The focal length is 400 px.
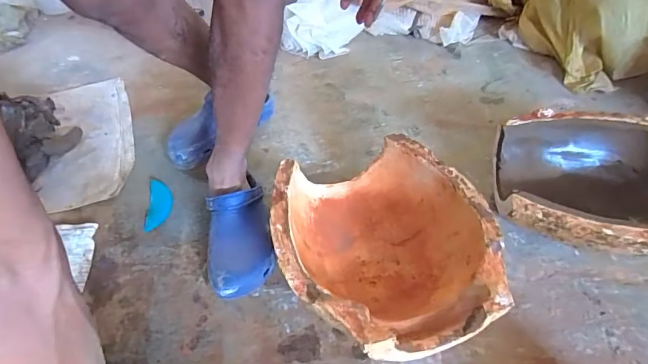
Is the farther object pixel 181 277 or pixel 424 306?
pixel 181 277

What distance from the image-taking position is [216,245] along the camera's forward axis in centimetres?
63.7

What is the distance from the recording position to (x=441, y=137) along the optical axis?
94.4 cm

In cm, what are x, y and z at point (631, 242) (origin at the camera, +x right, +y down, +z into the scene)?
(42.2, 8.3, 57.4)

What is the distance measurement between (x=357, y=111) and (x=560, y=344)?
0.633 m

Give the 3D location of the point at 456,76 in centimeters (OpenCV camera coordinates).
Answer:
(35.5, -28.4, 110.2)

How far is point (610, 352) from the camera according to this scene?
0.591m

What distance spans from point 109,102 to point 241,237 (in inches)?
23.97

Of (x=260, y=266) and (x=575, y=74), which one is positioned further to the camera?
(x=575, y=74)

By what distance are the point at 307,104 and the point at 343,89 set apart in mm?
116

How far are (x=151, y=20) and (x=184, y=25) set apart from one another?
71mm

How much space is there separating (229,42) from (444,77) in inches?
29.56

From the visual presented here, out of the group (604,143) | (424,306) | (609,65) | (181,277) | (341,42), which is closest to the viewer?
(424,306)

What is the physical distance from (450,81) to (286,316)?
76.8 centimetres

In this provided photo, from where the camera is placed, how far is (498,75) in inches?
42.34

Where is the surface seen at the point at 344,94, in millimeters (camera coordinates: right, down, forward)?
(50, -221, 1024)

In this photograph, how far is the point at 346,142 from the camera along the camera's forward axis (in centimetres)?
92.0

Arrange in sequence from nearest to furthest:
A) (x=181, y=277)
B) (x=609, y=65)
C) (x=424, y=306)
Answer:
(x=424, y=306), (x=181, y=277), (x=609, y=65)

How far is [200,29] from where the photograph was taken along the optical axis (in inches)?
25.79

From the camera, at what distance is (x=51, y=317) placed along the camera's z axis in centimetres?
25.5

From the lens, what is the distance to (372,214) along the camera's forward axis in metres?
0.725

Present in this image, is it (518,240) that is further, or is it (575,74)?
(575,74)

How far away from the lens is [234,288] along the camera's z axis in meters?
0.616
